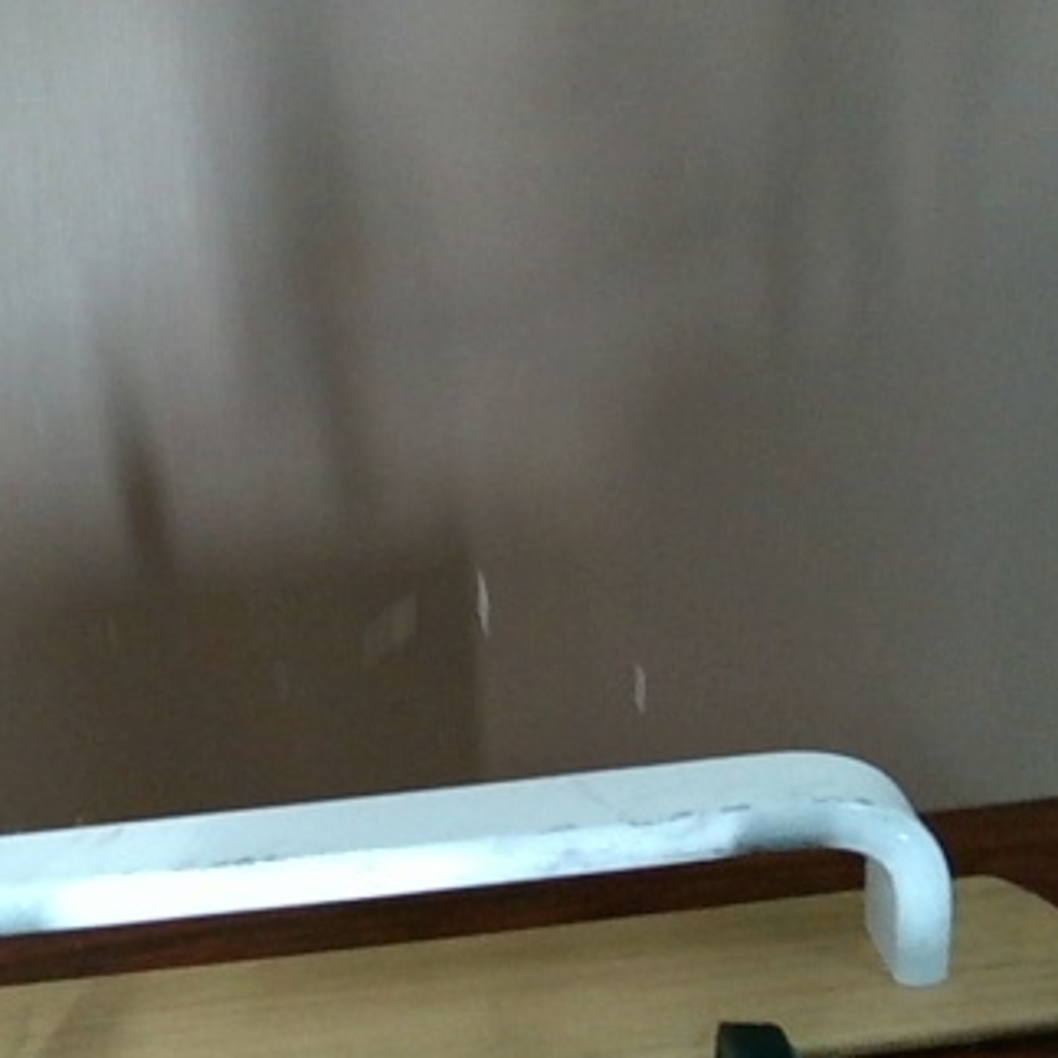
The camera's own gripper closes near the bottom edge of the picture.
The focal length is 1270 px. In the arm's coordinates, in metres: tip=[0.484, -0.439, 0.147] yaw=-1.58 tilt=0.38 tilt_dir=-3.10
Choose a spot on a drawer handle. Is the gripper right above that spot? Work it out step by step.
Drawer handle: at (309, 872)
Where the gripper would land: (358, 541)
Gap right in the picture ≈ -0.004 m
Gap up in the picture ≈ 0.018 m (as if seen from straight overhead; perspective puts the point's pixel below the landing spot)
Picture right, in the arm's axes = (cos(yaw), sin(yaw)) = (cos(-1.58), sin(-1.58)) = (-0.009, -1.000)
Picture up, in the arm's axes = (-sin(yaw), cos(yaw)) = (1.000, -0.009)
Move = gap right × picture right + gap up × picture up = -0.004 × (-0.009, -1.000) + 0.018 × (1.000, -0.009) = (0.018, 0.004) m
Target = tip + move = (0.484, -0.439) + (0.018, 0.004) = (0.502, -0.435) m
Distance to move = √(0.018² + 0.004²) = 0.018 m
Lined up (within 0.02 m)? 0.018 < 0.02, so yes
